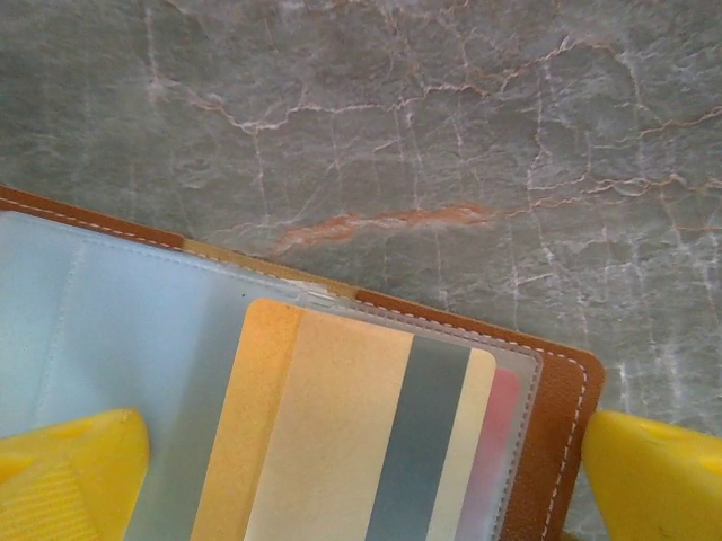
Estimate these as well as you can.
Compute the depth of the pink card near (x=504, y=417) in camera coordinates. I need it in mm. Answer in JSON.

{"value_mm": 108}

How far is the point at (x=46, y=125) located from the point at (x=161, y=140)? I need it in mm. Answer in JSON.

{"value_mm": 29}

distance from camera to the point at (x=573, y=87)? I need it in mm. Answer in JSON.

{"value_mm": 112}

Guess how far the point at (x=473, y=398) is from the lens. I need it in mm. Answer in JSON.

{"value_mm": 105}

